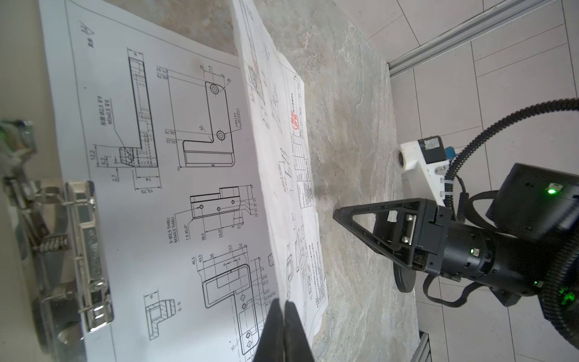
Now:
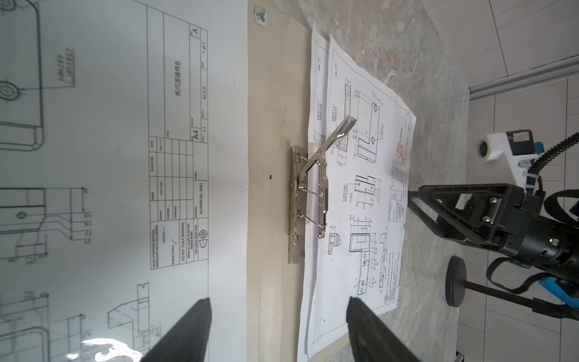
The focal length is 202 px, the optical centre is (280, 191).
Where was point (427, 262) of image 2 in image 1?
[365, 258]
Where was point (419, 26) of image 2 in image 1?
out of view
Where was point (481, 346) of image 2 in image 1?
[442, 320]
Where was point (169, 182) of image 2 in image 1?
out of view
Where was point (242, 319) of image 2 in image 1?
out of view
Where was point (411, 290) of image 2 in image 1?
[347, 299]
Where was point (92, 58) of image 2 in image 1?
out of view
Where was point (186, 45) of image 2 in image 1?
out of view
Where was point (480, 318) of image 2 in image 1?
[436, 292]
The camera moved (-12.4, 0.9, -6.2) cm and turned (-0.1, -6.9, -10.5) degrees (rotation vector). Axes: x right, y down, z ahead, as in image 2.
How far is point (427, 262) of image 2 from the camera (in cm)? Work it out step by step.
In image 1: (365, 258)
Lens distortion: small
With the camera's turn undone = (365, 258) rotated by (0.1, 6.9, 10.5) degrees = (380, 279)
Parallax in x = 380 - 427 = -47 px
Pixels from centre = 380 - 280 = 100 px
Depth = (focal length · move right - pixels from centre · move ahead) / parallax = (202 · (-12.4) - 100 · (-6.2)) / (-47) = (-2504.8 - (-620)) / (-47) = -1884.8 / (-47) = 40.1 cm
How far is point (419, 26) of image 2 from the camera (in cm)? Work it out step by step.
In image 1: out of view, so can't triangulate
Depth ≈ 36.0 cm
